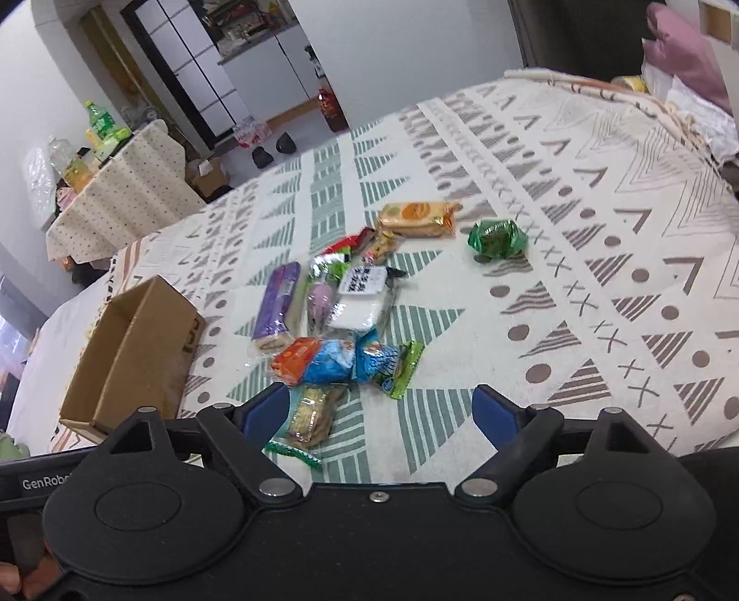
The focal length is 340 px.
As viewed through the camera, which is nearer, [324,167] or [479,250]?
[479,250]

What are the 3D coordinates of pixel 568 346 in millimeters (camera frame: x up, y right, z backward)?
(-30, 135, -219)

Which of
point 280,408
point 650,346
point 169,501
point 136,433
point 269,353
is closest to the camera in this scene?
point 169,501

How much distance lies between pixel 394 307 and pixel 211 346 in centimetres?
23.6

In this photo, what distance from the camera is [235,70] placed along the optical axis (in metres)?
2.056

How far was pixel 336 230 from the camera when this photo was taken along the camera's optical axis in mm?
440

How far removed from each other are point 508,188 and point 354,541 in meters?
0.394

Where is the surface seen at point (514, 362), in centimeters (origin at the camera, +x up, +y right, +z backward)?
(-4.2, 9.8, -23.3)

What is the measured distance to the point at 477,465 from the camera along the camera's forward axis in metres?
0.198

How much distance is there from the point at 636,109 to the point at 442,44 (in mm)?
1289

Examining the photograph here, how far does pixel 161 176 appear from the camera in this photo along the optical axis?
863mm

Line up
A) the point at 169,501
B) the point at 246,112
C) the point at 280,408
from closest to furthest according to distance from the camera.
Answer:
the point at 169,501 → the point at 280,408 → the point at 246,112

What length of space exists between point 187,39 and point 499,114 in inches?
128.09

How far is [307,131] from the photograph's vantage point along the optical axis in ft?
6.817

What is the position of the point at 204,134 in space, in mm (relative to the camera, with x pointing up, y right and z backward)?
(1700, -1752, -2835)

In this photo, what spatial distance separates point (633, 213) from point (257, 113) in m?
2.870

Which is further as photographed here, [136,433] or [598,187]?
[598,187]

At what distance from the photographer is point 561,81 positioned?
0.459 meters

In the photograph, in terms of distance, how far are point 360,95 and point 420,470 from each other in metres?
1.605

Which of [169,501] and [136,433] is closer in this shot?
[169,501]

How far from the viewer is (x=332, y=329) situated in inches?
12.37

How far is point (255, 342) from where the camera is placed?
1.084 ft

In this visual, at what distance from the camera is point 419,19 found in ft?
3.648
